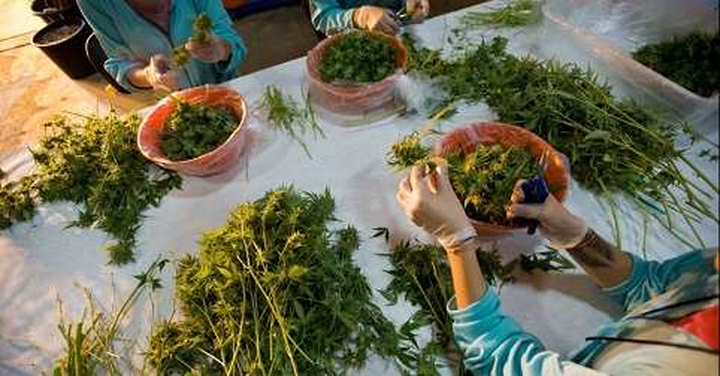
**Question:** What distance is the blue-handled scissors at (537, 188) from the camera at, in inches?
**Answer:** 32.0 in.

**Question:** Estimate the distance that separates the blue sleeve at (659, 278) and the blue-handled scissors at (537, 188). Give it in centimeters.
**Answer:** 25.3 cm.

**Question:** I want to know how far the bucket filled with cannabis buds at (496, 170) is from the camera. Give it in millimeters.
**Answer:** 842 mm.

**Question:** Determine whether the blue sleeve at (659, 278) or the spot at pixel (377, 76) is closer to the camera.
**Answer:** The blue sleeve at (659, 278).

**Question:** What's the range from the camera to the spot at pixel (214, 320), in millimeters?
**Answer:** 802 mm.

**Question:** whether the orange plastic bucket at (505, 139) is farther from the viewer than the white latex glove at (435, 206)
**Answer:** Yes.

